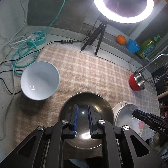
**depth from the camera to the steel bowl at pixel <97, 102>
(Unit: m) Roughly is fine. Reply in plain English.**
0.22 meters or so.

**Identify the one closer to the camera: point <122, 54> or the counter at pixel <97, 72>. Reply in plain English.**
The counter at pixel <97, 72>.

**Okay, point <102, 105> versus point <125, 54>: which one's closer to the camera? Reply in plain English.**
Should be point <102, 105>.

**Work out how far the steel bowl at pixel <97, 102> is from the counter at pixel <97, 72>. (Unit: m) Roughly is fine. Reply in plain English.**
My estimate is 0.16 meters.

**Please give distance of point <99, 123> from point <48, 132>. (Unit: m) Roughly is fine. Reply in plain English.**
About 0.05 meters apart.

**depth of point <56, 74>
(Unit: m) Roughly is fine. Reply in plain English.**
Roughly 0.21 meters from the viewpoint.

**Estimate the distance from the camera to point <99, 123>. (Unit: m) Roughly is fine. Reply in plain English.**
I'd estimate 0.07 meters.

